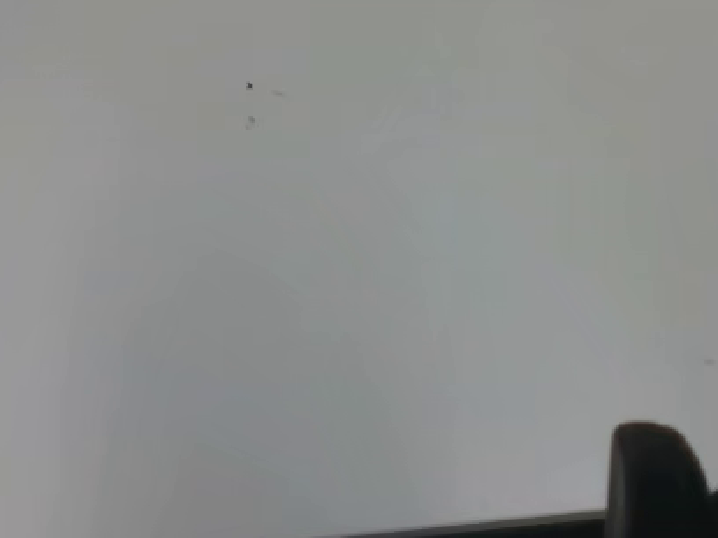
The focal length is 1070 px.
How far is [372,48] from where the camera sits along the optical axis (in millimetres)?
579

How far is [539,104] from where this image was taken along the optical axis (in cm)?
55.9

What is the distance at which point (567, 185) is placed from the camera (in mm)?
539

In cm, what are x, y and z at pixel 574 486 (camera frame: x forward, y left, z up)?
(47.8, -9.6, -9.7)

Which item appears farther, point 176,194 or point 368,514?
point 176,194

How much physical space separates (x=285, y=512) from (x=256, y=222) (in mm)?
145

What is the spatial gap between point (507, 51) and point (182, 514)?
28.9cm

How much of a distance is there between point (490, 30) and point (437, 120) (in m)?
0.06

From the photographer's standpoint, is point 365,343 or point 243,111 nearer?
point 365,343

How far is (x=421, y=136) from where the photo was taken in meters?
0.56

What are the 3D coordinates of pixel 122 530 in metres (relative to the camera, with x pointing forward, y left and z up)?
(0.482, 0.102, -0.114)

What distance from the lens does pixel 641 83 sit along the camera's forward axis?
0.56 metres

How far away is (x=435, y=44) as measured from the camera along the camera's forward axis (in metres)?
0.58

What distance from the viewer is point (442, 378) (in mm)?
502

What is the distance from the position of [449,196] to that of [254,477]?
16.8 cm

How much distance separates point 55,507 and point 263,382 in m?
0.10

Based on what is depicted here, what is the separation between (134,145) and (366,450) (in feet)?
0.66

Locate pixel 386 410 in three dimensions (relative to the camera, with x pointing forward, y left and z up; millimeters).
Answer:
(497, -13, -65)

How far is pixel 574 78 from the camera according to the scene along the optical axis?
22.24 inches

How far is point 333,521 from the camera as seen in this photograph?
478 mm

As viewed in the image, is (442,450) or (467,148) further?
(467,148)
